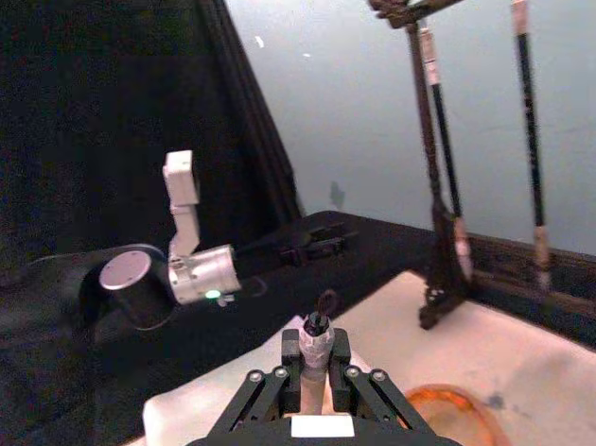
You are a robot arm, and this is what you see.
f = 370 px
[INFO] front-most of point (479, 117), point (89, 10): point (479, 117)
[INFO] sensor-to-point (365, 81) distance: 0.68 m
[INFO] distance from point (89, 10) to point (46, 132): 0.29 m
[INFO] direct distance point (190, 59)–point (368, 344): 0.84 m
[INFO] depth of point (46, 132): 0.81 m
